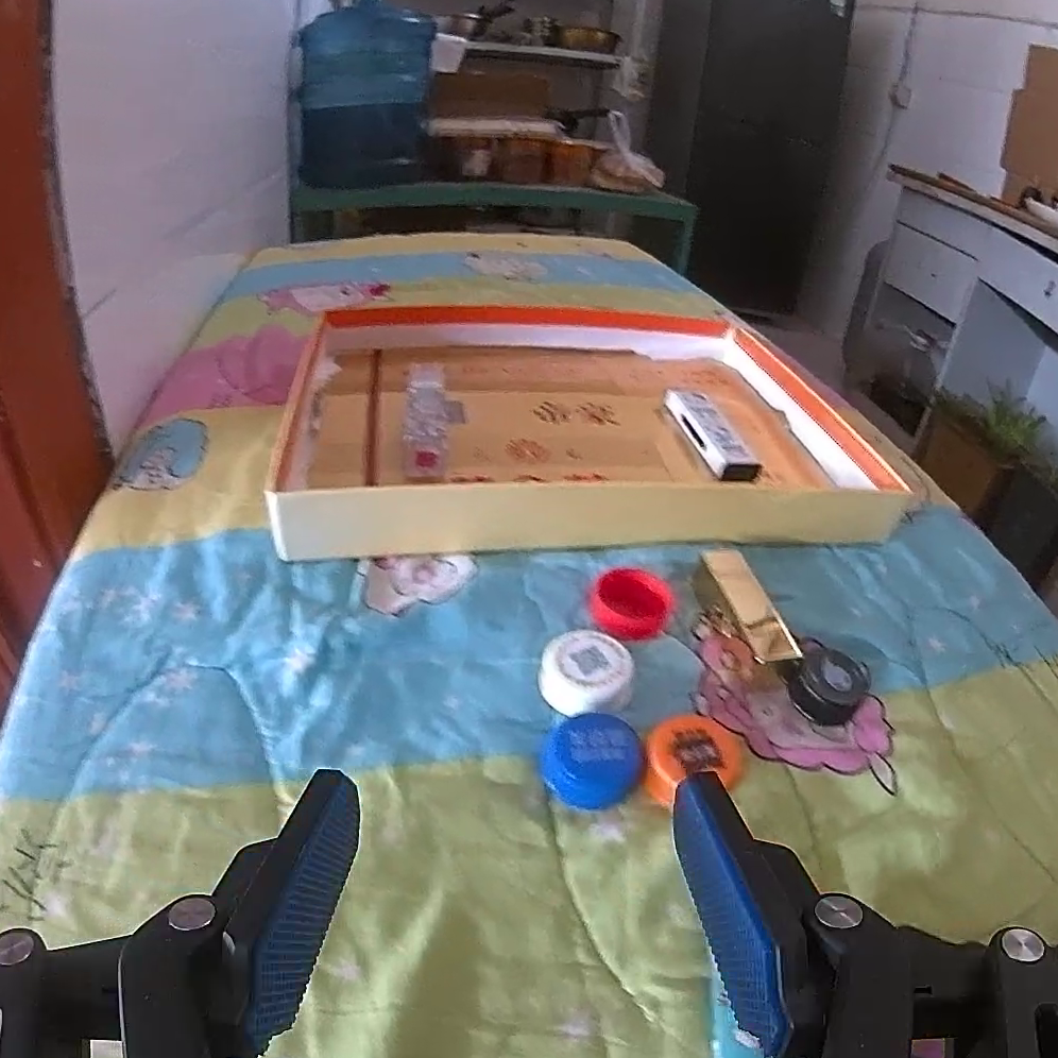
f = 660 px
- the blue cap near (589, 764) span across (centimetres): 3
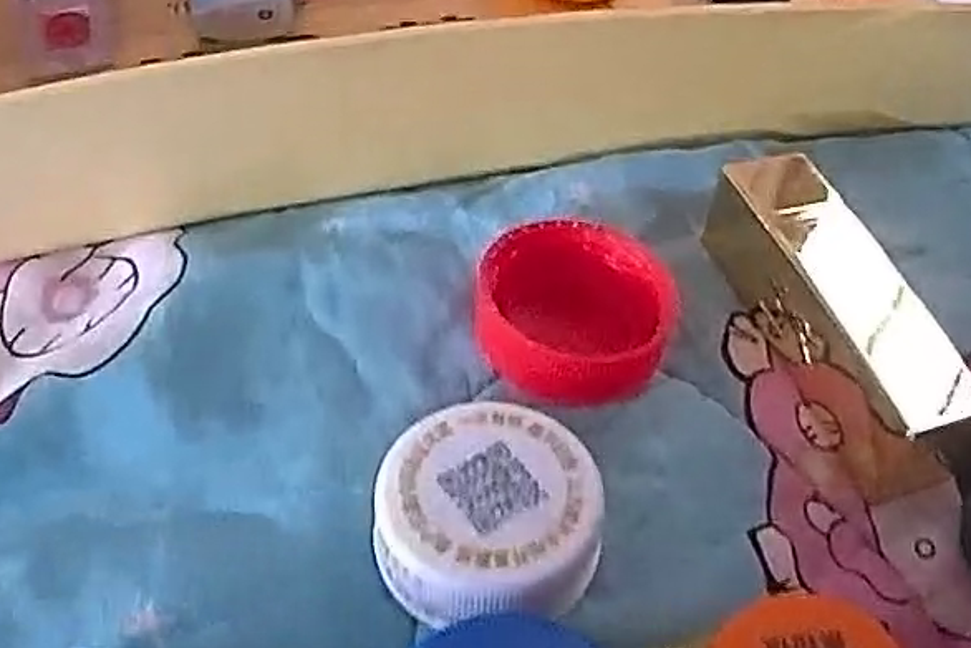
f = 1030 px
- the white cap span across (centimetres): 3
